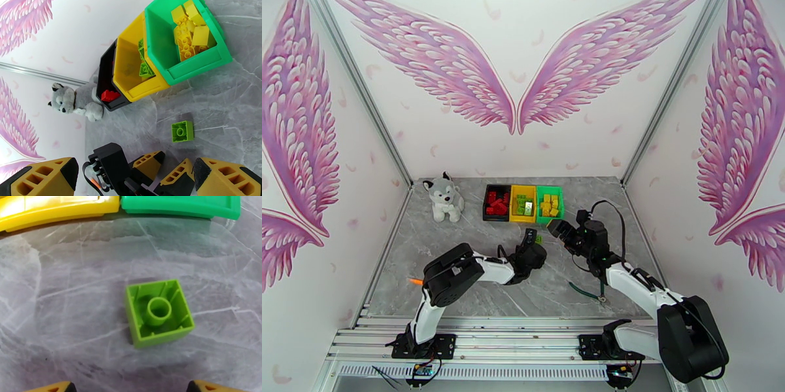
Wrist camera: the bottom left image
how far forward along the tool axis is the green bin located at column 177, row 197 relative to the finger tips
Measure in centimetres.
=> 9.4 cm.
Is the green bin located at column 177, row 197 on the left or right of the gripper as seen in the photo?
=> Right.
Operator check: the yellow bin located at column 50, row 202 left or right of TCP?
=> Left.
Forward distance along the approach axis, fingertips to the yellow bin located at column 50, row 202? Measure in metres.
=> 0.075 m.
